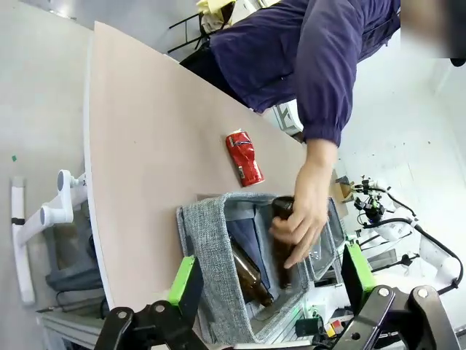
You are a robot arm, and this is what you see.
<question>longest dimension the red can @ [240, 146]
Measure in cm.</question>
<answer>12.5 cm</answer>
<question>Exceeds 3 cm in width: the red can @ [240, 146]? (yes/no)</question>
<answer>Yes</answer>
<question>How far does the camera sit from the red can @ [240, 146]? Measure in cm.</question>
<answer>58.3 cm</answer>
